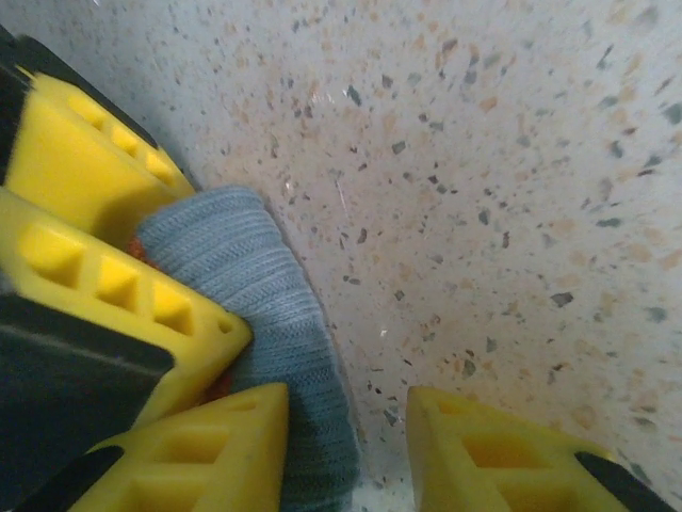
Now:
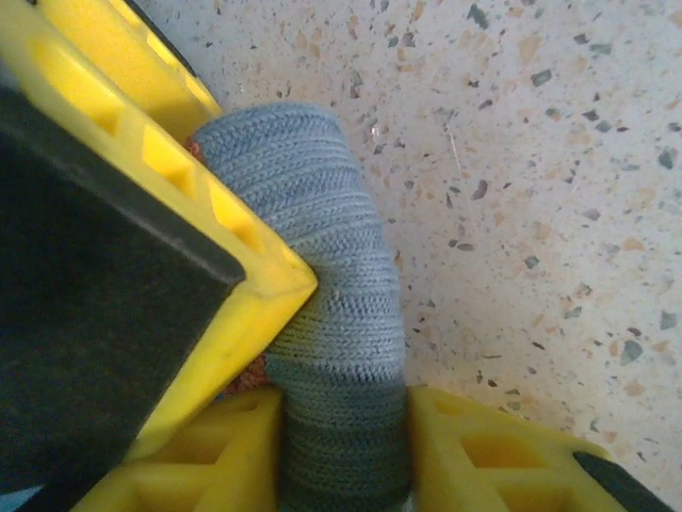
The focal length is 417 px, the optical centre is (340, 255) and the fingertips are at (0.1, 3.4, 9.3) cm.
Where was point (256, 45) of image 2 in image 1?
[205, 110]
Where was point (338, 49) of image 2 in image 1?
[260, 117]
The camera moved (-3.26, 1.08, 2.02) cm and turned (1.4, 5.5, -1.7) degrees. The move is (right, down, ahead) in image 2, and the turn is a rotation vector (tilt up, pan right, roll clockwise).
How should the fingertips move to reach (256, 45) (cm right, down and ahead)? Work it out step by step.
Match in image 1: (205, 110)
Lens distortion: small
Corrected for the turn = (205, 110) rotated by (-1.4, -5.5, 1.7) degrees = (165, 112)
Disparity in x = 165 - 256 = -91 px
Pixels from centre = 165 - 340 = -175 px
Depth = (focal length * move right - pixels from centre * move ahead) / disparity = (417 * (-3.26) - (-175) * 2.02) / (-91) = (-1359.42 - (-353.5)) / (-91) = -1005.92 / (-91) = 11.1 cm
Right of the camera = (x - centre x) * depth / focal length = (256 - 340) * 11.1 / 417 = -2.2 cm
Down from the camera = (y - centre y) * depth / focal length = (45 - 255) * 11.1 / 417 = -5.6 cm
From the fingertips = (right, down, depth) - fingertips = (-2.2, -5.6, 11.1) - (0.1, 3.4, 9.3) = (-2.3, -9.0, 1.8) cm
Between the fingers? no
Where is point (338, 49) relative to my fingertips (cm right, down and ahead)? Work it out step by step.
Match in image 1: (260, 117)
Lens distortion: small
Corrected for the turn = (260, 117) rotated by (-1.4, -5.5, 1.7) degrees = (222, 122)
Disparity in x = 222 - 338 = -116 px
Pixels from centre = 222 - 340 = -118 px
Depth = (focal length * move right - pixels from centre * move ahead) / disparity = (417 * (-3.26) - (-118) * 2.02) / (-116) = (-1359.42 - (-238.36)) / (-116) = -1121.06 / (-116) = 9.7 cm
Right of the camera = (x - centre x) * depth / focal length = (338 - 340) * 9.7 / 417 = 0.0 cm
Down from the camera = (y - centre y) * depth / focal length = (49 - 255) * 9.7 / 417 = -4.8 cm
From the fingertips = (right, down, depth) - fingertips = (0.0, -4.8, 9.7) - (0.1, 3.4, 9.3) = (-0.1, -8.2, 0.4) cm
Between the fingers? no
